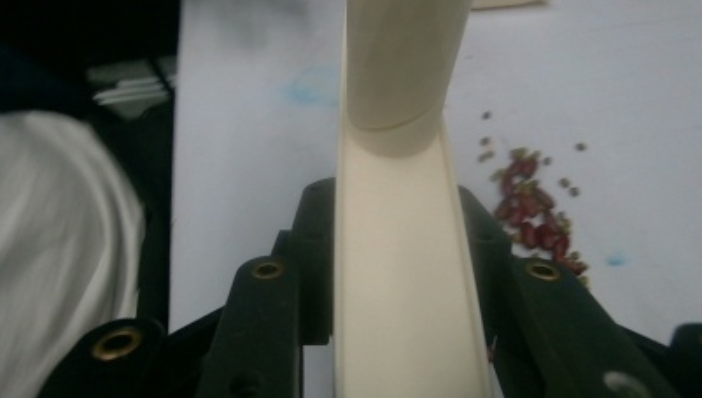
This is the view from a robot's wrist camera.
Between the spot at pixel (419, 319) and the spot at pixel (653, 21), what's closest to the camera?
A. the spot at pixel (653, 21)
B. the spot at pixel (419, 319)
B.
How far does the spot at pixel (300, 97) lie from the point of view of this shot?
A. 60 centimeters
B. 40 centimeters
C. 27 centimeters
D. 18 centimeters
C.
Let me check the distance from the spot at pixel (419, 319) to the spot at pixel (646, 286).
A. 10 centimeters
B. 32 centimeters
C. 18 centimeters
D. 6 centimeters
C.
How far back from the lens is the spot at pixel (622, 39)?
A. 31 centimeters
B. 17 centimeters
A.
